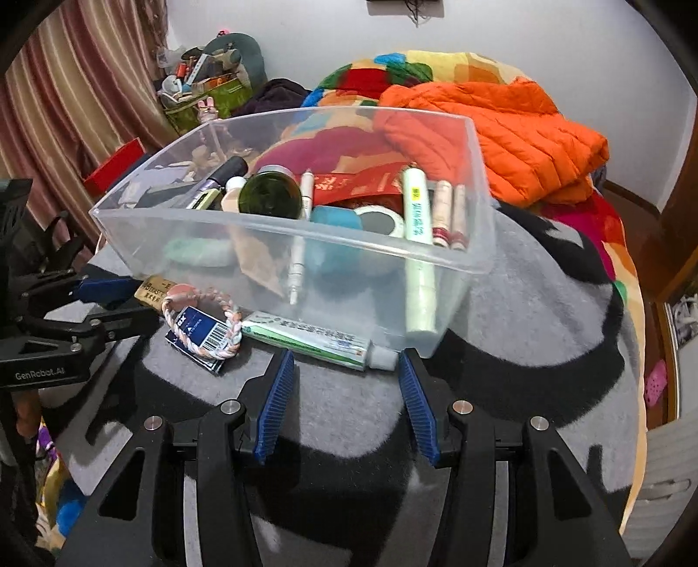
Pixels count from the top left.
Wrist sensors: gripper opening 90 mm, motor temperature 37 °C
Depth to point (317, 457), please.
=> about 10.0 centimetres
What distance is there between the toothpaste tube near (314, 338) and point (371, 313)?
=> about 3.1 centimetres
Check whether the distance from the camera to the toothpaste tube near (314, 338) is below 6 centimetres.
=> no
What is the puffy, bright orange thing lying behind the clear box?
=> A quilted jacket or cover
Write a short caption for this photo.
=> Robot grippers reach towards small items beside a clear plastic box of toiletries on a patterned cloth.
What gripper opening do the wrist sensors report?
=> 90 mm
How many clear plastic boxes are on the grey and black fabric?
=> One
